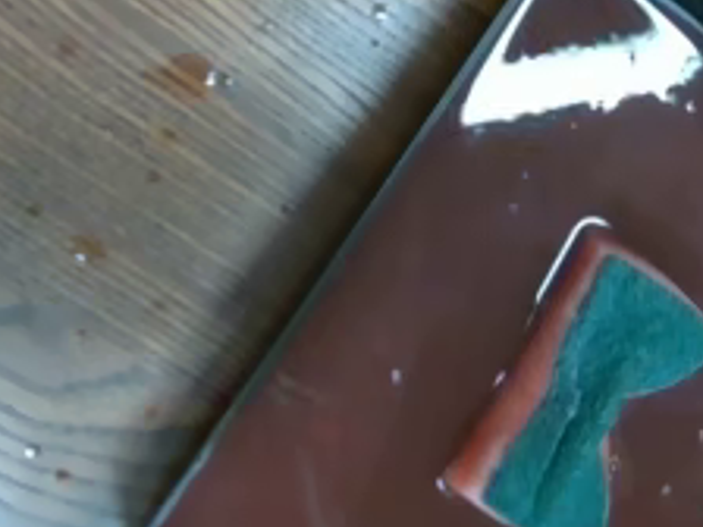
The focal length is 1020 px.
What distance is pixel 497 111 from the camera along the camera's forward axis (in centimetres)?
31.5

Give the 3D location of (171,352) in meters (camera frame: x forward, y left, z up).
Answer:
(0.324, 0.055, -0.027)

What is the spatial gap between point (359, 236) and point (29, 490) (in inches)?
5.05

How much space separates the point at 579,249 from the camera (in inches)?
12.88

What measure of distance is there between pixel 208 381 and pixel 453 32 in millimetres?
133

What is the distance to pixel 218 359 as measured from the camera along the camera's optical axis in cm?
32.6

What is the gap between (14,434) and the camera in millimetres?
324

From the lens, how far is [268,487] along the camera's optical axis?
0.332 metres

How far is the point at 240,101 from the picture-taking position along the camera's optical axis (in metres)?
0.310

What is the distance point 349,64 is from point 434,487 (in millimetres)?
140

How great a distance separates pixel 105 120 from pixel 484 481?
0.520 feet

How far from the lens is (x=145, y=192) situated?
313mm

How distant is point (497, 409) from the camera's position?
32.3 centimetres

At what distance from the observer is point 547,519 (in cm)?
32.0

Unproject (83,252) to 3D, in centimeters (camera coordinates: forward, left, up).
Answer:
(31.5, 7.9, 0.4)

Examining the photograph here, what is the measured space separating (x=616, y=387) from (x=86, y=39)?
0.624ft

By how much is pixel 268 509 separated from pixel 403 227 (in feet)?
0.329

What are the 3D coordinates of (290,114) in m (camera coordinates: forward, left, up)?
(0.313, 0.018, 0.046)
